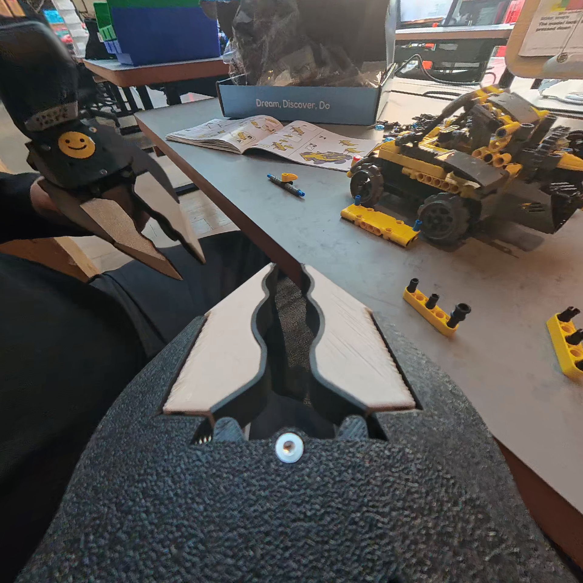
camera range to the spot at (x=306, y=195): 11.1 inches
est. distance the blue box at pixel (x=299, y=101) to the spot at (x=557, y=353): 20.5 inches
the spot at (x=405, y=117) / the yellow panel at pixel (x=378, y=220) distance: 15.6 inches
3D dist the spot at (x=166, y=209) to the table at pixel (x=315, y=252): 6.0 inches
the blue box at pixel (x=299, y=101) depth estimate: 18.0 inches
